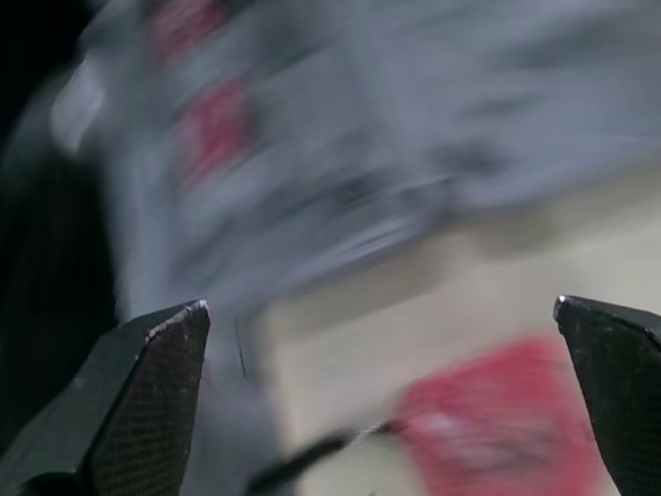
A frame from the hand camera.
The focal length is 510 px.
Q1. Length of the straight line joining the surface at [606, 329] and the surface at [284, 312]?
A1. 0.137 meters

Q2. Tell me which of the surface at [181, 372] and the surface at [335, 444] is more distant from the lens.
A2. The surface at [335, 444]

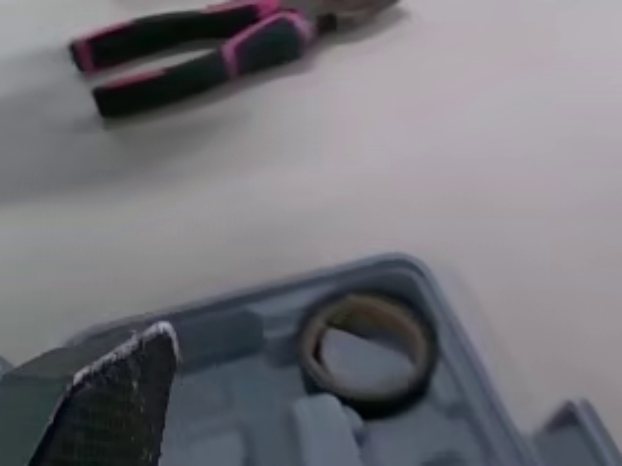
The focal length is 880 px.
Q3. Length of the straight line joining the surface at [52, 96] and the surface at [518, 464]?
A3. 0.274 meters

Q4. Tell me which of the surface at [389, 215] and the surface at [475, 389] is more distant from the lens.
A4. The surface at [389, 215]

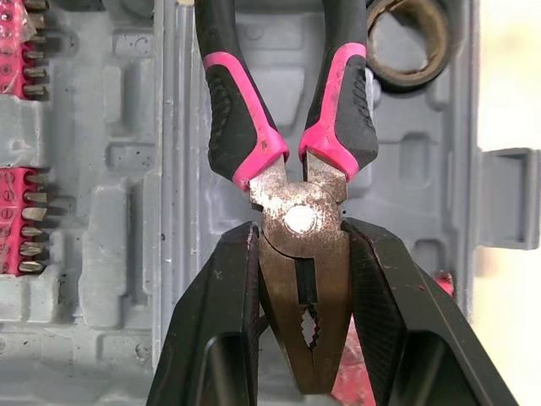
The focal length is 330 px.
Q5. Length of the straight line joining the surface at [91, 41] and the surface at [512, 77]?
A5. 0.200 meters

Q6. Tell me which of the surface at [21, 282] and the surface at [288, 234] is more distant from the lens.
A6. The surface at [21, 282]

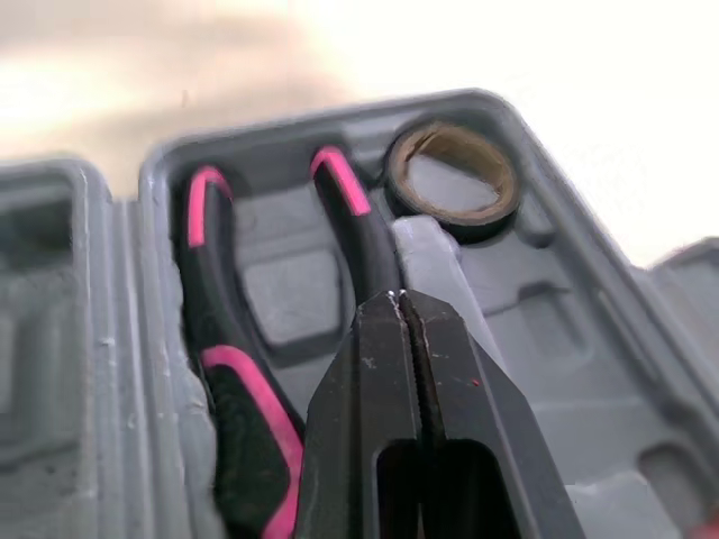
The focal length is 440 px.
Q7. Length of the straight line joining the surface at [356, 185] and the surface at [103, 496]?
A7. 0.095 meters

Q8. Tell me which of the surface at [256, 199] and the surface at [103, 496] is more distant from the lens.
A8. The surface at [256, 199]

